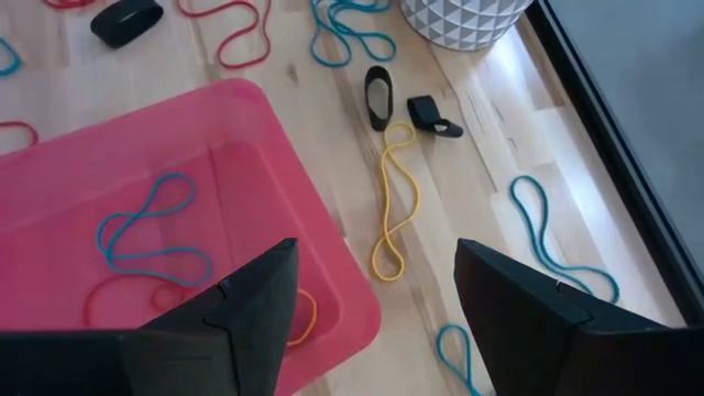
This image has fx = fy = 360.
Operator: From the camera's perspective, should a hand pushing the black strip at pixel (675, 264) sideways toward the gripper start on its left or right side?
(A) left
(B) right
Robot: (B) right
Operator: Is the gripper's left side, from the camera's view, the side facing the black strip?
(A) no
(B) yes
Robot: (A) no
